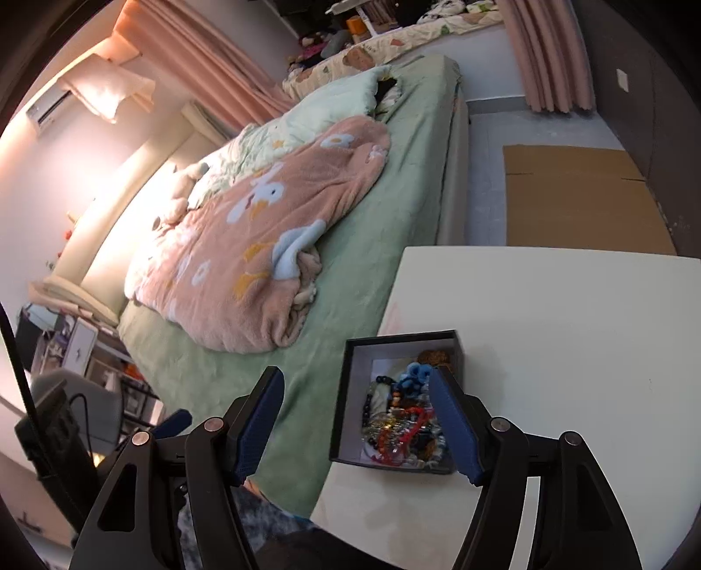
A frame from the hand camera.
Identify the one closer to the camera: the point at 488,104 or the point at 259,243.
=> point at 259,243
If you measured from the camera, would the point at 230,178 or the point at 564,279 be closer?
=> point at 564,279
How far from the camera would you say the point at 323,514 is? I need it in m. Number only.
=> 0.225
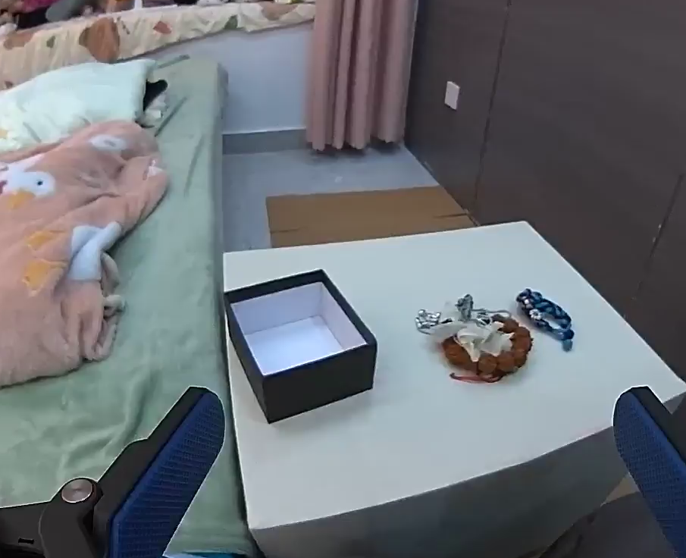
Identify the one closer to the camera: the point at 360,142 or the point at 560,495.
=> point at 560,495
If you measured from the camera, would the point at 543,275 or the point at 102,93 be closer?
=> point at 543,275
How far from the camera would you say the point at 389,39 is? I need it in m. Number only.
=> 1.701
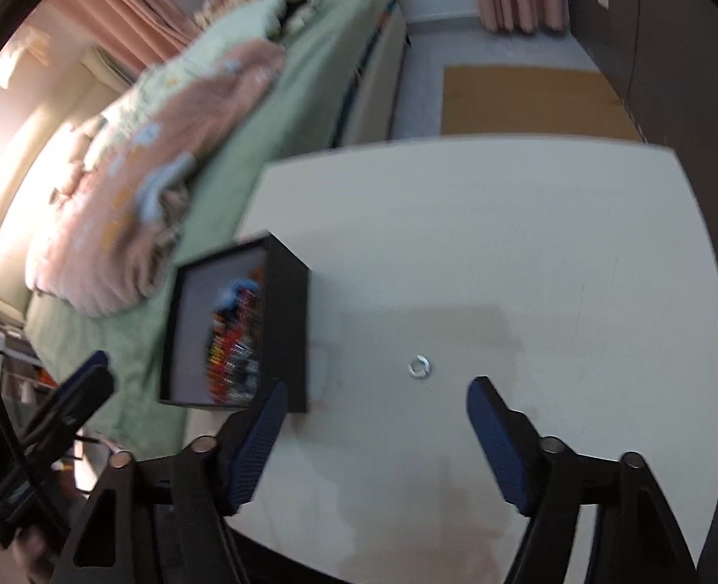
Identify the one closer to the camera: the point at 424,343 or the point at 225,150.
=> point at 424,343
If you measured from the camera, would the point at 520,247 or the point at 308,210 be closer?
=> point at 520,247
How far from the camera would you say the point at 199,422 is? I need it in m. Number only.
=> 0.237
